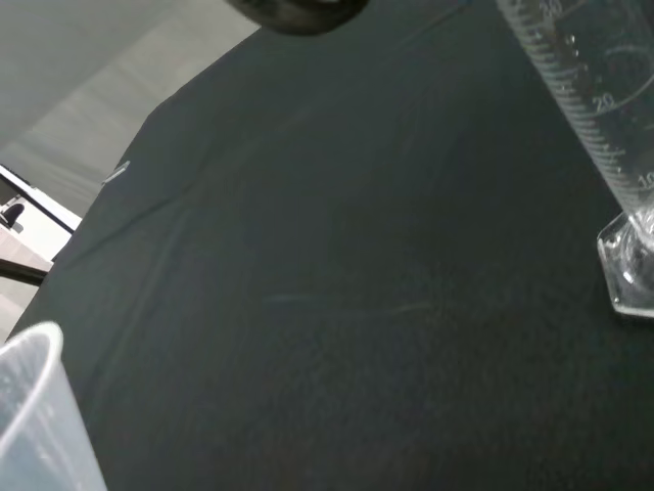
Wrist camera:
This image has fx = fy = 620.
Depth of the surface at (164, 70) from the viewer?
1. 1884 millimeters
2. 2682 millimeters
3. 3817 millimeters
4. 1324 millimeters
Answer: 1
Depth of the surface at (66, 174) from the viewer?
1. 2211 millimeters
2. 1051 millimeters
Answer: 1
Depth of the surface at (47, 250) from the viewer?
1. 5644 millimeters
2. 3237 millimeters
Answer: 2
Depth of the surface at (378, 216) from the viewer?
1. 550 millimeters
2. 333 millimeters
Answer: 2
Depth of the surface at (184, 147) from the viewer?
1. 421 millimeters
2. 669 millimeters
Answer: 2
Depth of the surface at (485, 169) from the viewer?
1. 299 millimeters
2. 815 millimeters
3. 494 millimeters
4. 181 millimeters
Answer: 1
